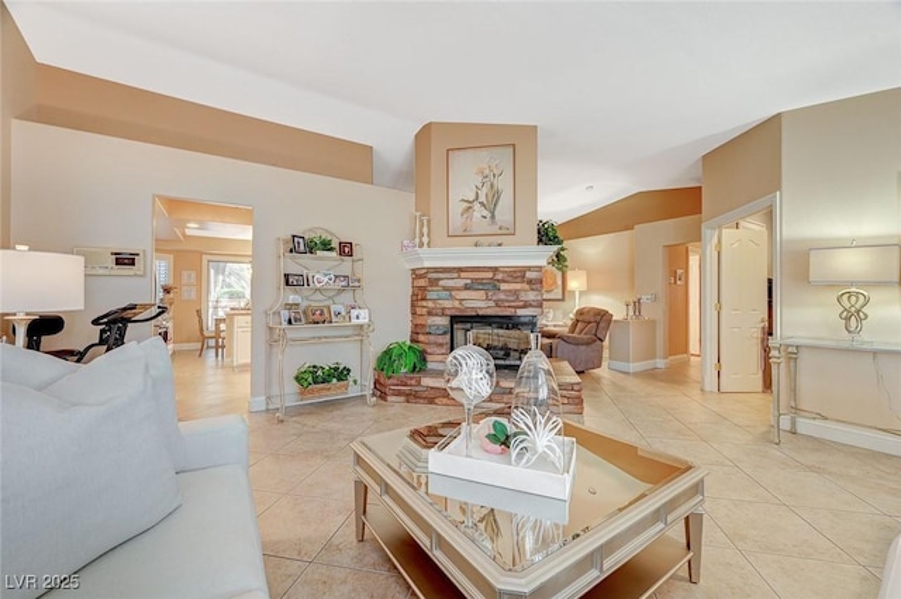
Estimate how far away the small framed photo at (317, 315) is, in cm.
390.6
